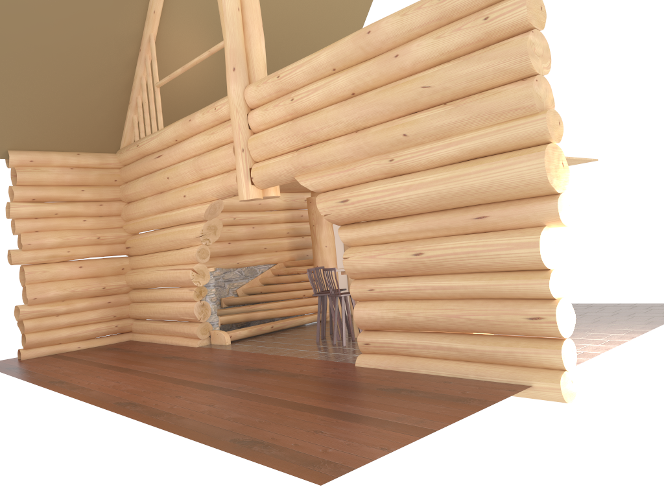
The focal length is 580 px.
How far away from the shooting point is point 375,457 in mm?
4389

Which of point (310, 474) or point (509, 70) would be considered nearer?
point (310, 474)

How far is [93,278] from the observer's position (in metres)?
13.0

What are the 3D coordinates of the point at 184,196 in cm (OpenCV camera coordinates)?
(-287, -103, 1119)

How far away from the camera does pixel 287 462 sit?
448 cm

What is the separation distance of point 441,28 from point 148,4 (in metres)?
7.72

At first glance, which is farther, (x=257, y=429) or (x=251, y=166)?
(x=251, y=166)

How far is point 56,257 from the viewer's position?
12521 millimetres

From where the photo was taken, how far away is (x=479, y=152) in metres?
6.38

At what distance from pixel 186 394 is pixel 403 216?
3.55 meters

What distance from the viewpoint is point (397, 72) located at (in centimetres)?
723

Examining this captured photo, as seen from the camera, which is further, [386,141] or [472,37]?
[386,141]

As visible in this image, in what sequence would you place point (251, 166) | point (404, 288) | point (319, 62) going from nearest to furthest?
point (404, 288) < point (319, 62) < point (251, 166)

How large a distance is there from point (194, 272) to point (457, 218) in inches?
248

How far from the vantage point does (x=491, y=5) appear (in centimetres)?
630

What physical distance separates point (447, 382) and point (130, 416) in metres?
3.55

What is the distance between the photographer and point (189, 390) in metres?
7.43

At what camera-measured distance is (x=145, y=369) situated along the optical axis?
30.4 ft

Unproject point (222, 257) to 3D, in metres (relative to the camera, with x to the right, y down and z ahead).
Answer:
(-2.53, 0.19, 13.25)

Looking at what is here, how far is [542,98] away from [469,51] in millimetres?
1096

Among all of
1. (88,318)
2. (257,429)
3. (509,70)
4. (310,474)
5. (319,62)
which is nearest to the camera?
(310,474)

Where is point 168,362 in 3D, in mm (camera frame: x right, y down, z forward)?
(-2789, 1928, 9797)

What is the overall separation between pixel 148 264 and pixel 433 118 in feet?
27.2
